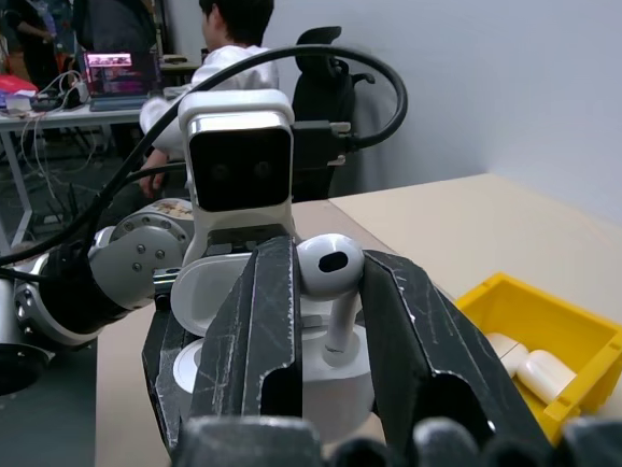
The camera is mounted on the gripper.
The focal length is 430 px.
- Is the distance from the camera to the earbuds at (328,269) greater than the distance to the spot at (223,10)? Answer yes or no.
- No.
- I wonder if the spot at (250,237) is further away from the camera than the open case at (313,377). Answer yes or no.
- Yes.
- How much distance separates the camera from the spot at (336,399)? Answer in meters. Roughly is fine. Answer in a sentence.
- The camera is separated from the spot at (336,399) by 0.11 meters.
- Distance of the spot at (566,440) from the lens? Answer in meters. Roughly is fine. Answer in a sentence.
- The z-distance from the camera to the spot at (566,440) is 0.05 meters.
